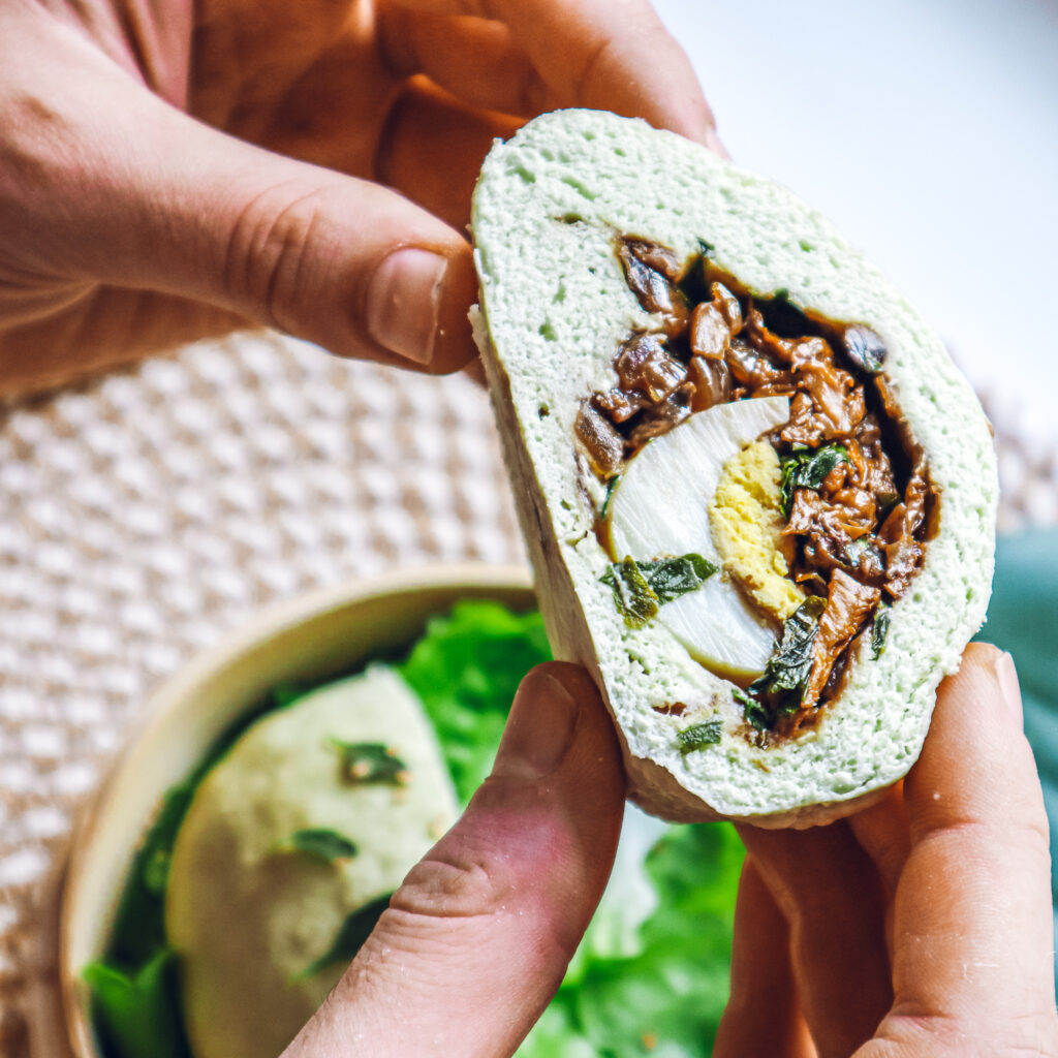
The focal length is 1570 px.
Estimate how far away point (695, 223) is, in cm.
23.8
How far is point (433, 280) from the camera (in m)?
0.24
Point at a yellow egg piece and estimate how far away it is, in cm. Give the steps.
Pixel: (753, 528)
Edge pixels: (741, 452), (768, 613)
Apparent size = sqrt((768 - 741)^2 + (613 - 452)^2) = 163 px
Actual size ≈ 2.4 cm
Distance from the camera = focal length * actual size / apparent size = 1570 * 2.4 / 163 = 23.1 cm
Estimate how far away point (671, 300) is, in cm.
23.7
